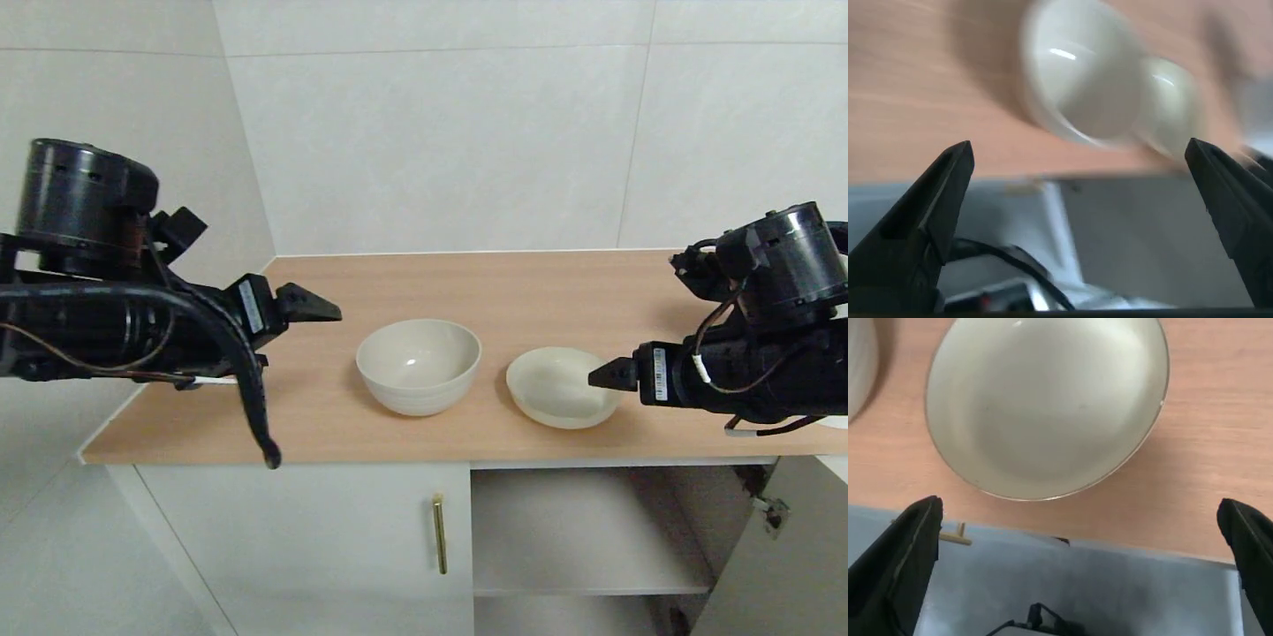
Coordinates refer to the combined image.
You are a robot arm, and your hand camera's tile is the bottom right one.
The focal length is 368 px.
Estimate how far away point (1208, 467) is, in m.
0.209
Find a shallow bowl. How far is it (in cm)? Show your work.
Position in the image: (1047, 401)
Edges: (925, 409), (1161, 409)
Span in pixels = 1161 - 925 = 236 px
Physical span: about 14.5 cm
Depth = focal length * physical span / span in pixels = 368 * 14.5 / 236 = 22.6 cm
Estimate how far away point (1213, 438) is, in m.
0.213
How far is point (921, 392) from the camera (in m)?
0.272
